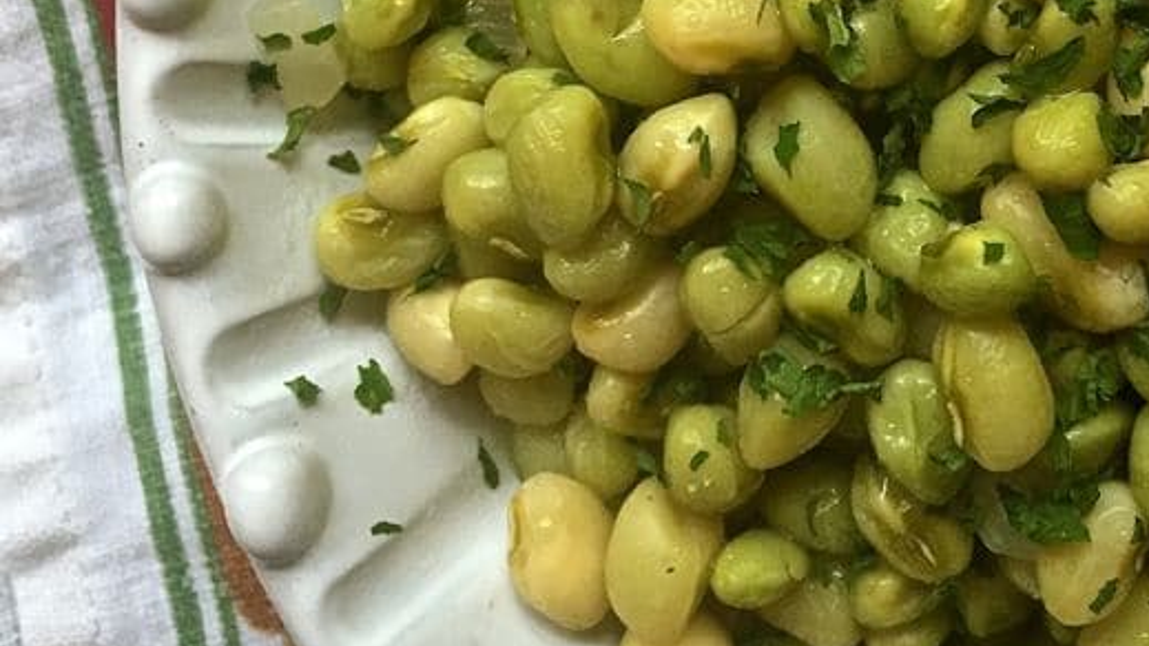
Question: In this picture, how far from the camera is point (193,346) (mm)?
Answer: 244 mm

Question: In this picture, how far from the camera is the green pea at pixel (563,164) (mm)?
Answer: 231 mm

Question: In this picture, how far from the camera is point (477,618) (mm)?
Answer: 252 mm

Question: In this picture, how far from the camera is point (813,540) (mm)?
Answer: 246 mm

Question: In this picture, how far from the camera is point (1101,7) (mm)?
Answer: 228 mm

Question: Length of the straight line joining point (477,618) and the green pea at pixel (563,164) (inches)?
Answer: 1.9 in

